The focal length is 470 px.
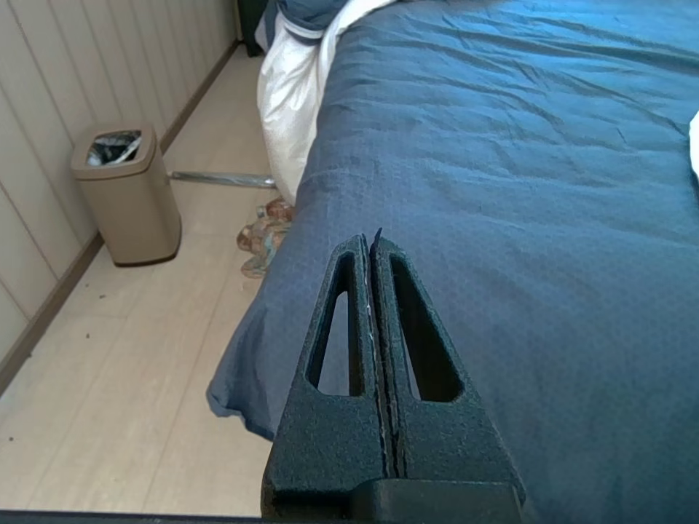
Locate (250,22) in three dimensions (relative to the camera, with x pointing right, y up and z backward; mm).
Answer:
(-422, 1018, -2012)

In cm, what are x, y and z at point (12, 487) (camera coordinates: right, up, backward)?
(-57.3, -38.4, -76.6)

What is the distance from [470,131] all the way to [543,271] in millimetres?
197

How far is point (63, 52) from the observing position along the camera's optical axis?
0.993 metres

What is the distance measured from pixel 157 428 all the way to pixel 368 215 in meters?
0.653

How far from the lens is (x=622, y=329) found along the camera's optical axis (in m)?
0.349

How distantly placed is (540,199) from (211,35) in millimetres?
1691

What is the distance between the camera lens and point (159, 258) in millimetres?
1118

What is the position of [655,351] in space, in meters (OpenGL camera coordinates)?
(0.215, -0.064, -0.343)

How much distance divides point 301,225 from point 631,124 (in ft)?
1.248

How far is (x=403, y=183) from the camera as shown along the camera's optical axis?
43.0cm

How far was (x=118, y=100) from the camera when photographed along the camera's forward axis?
3.951 feet

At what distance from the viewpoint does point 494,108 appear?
54.2 centimetres

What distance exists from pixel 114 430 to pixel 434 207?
2.409 feet

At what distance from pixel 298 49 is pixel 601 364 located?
749 millimetres

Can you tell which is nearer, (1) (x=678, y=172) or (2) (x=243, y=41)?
(1) (x=678, y=172)

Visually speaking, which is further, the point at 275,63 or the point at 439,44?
the point at 275,63

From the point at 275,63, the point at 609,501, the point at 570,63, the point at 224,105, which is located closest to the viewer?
the point at 609,501

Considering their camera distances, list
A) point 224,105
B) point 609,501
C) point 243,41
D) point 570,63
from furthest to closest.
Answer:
point 243,41
point 224,105
point 570,63
point 609,501

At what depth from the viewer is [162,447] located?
0.806 m

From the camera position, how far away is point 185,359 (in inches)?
36.54

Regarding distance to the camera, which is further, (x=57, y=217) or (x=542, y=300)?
(x=57, y=217)

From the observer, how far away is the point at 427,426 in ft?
0.253
